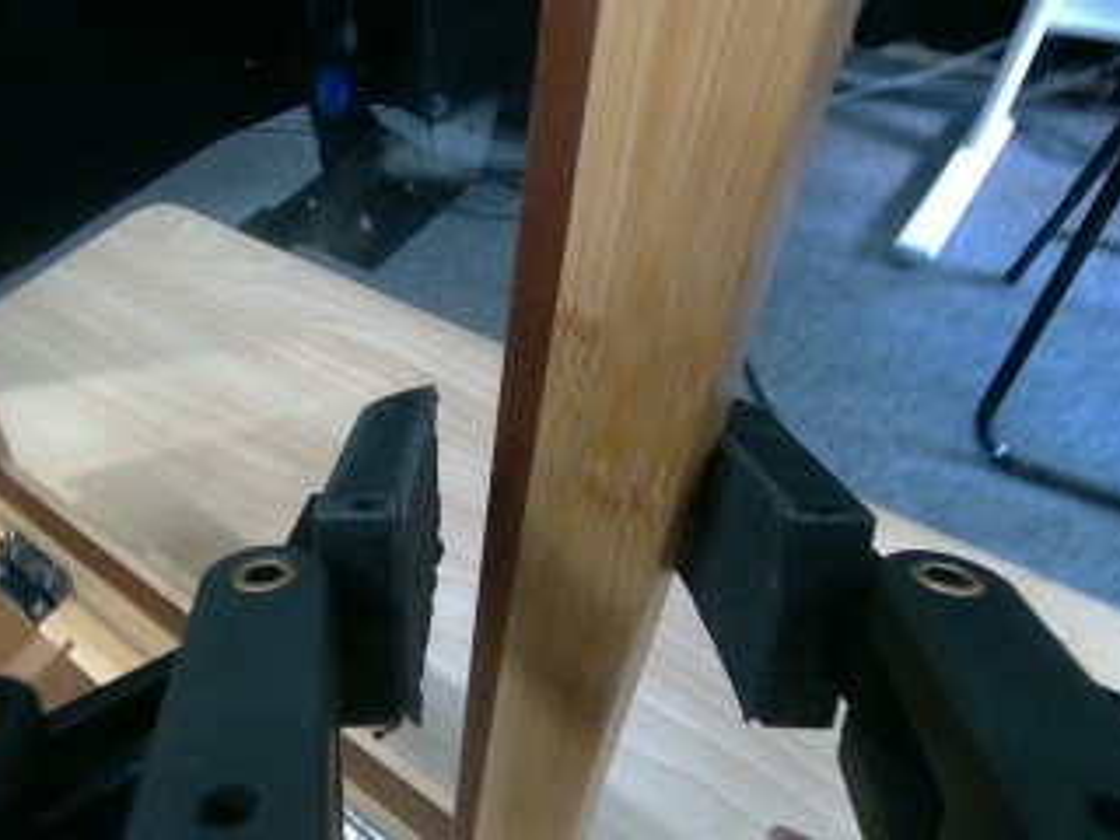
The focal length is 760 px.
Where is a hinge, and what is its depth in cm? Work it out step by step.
Pixel: (26, 575)
Edges: (7, 598), (44, 556)
Apparent span = √((44 − 7)² + (598 − 556)²) = 56 px
Actual span ≈ 1.7 cm
Depth = focal length × actual span / apparent span = 760 × 1.7 / 56 = 23.1 cm
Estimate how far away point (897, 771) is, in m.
0.067
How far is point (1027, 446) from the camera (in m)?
1.005
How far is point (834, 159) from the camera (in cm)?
146.3
